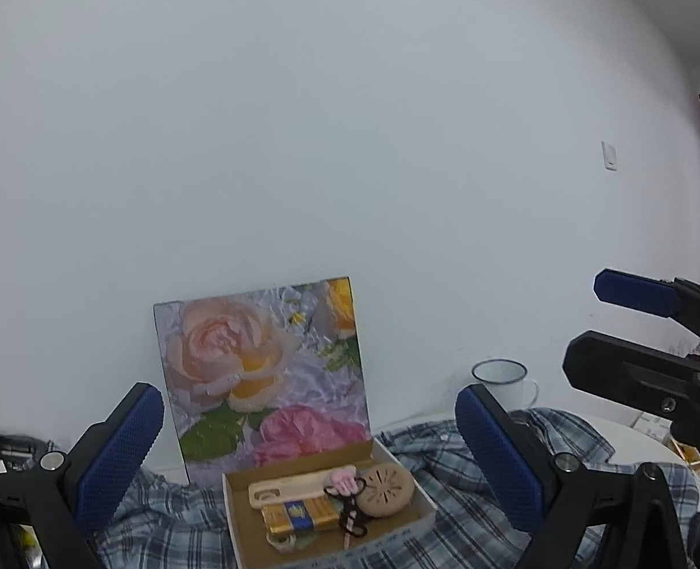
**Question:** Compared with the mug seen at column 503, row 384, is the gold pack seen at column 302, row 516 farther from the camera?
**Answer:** Nope

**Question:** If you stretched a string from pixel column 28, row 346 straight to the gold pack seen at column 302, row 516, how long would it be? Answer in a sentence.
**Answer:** The distance of pixel column 28, row 346 from the gold pack seen at column 302, row 516 is about 19.7 inches.

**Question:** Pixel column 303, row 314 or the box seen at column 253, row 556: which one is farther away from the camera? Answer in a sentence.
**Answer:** Of pixel column 303, row 314 and the box seen at column 253, row 556, the one sitting further away is pixel column 303, row 314.

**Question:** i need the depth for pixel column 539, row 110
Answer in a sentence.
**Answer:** Pixel column 539, row 110 has a depth from the camera of 28.5 inches.

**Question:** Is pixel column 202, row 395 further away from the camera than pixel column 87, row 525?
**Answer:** Yep

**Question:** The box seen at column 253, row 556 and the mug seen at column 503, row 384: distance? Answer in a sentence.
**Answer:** The straight-line distance between the box seen at column 253, row 556 and the mug seen at column 503, row 384 is 18.4 inches.

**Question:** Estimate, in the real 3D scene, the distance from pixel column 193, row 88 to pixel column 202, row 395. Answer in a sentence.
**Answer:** Pixel column 202, row 395 lies at a distance from pixel column 193, row 88 of about 18.8 inches.

